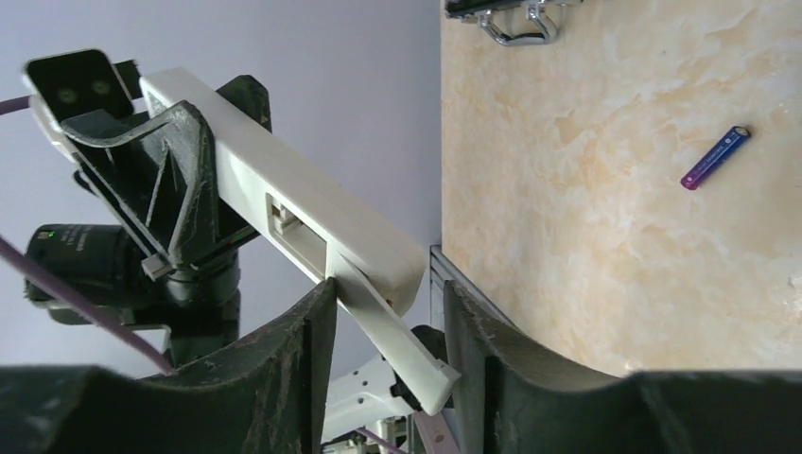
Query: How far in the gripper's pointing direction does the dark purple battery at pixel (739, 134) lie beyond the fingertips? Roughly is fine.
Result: 4 inches along the approach axis.
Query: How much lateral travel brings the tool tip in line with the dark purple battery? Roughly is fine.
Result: Something like 7 inches to the right.
